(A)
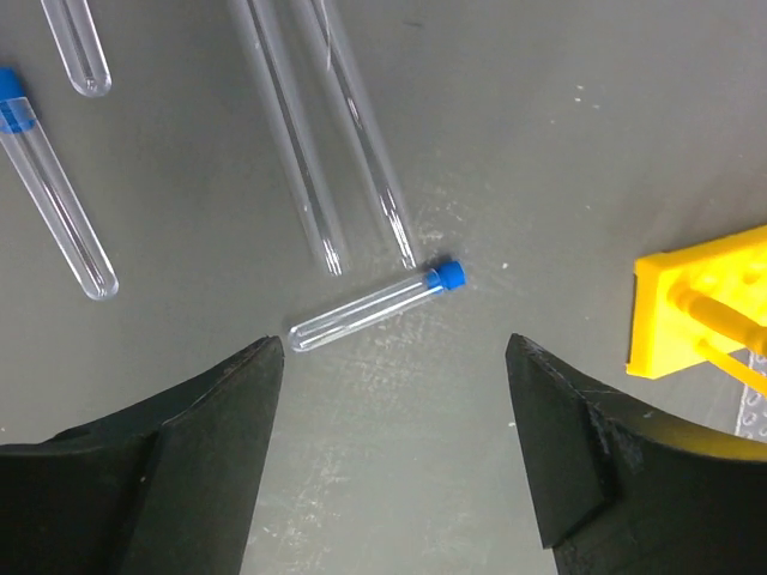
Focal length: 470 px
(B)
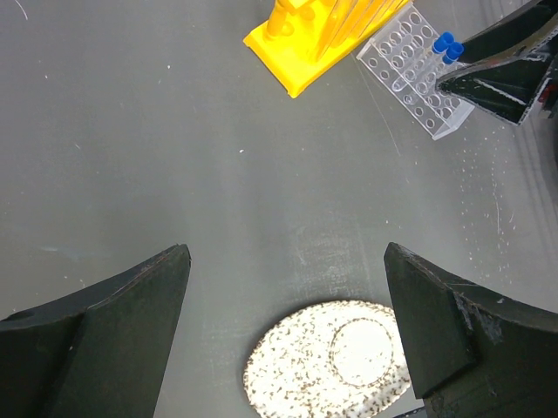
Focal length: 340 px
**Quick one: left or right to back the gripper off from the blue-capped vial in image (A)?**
Right.

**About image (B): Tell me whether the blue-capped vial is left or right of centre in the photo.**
Right.

